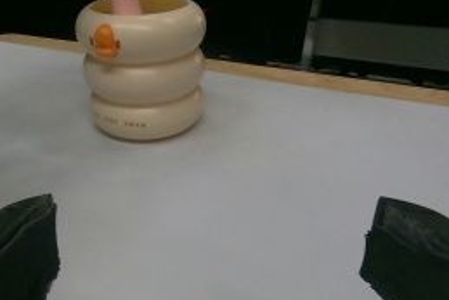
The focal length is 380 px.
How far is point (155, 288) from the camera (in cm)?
19.9
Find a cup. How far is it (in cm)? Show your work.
Pixel: (143, 77)
Edges: (83, 63), (203, 68)
Span in the image = √((203 − 83)² + (68 − 63)²) = 120 px
True span ≈ 9.5 cm
Depth = focal length × true span / span in the image = 380 × 9.5 / 120 = 30.1 cm
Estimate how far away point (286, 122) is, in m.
0.340
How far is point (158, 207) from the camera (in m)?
0.252
